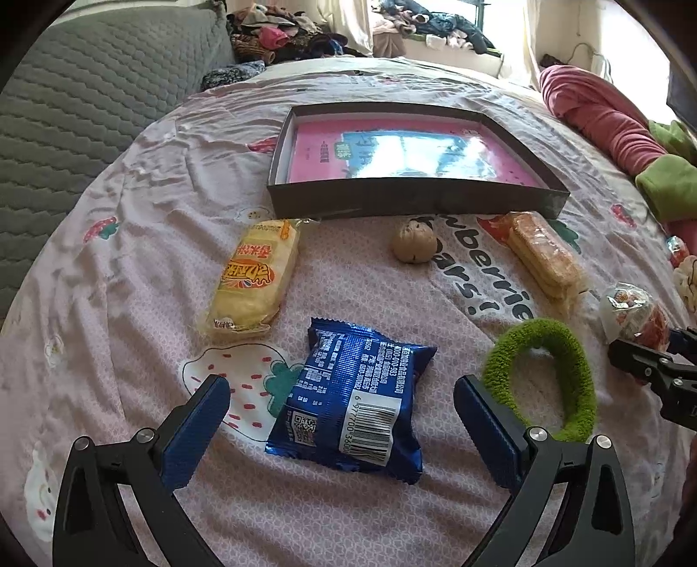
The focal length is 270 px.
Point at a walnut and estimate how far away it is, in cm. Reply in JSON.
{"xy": [414, 243], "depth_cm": 17.7}
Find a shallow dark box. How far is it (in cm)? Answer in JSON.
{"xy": [356, 196], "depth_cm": 20.1}
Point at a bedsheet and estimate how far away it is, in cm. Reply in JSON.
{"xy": [185, 166], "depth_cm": 28.8}
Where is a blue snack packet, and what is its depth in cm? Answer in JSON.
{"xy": [344, 416], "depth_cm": 10.5}
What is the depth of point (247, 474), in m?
0.100
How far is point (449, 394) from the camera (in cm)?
12.6
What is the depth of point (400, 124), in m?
0.324
